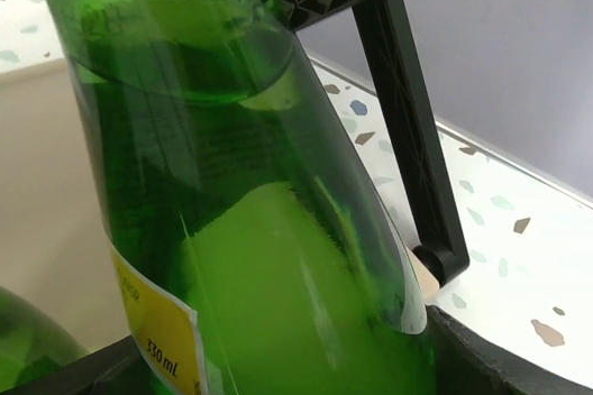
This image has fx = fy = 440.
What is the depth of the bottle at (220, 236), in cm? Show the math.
Actual size ≈ 5.2 cm
Endpoints: (116, 264), (376, 195)
Size in pixels = √((376 − 116)² + (264 − 195)²) = 269 px
Depth = focal length × actual size / size in pixels = 440 × 5.2 / 269 = 8.5 cm
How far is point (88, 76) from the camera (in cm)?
6.6
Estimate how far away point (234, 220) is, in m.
0.07
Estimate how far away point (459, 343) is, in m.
0.11
